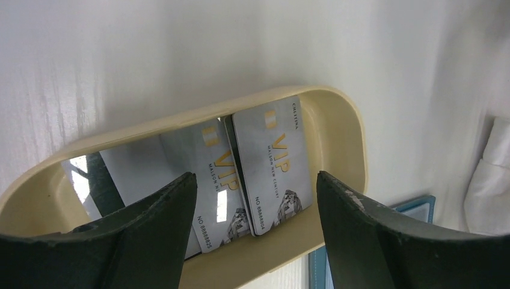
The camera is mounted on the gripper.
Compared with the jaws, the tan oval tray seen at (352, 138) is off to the right.
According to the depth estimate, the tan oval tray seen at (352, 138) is 172 mm from the camera.
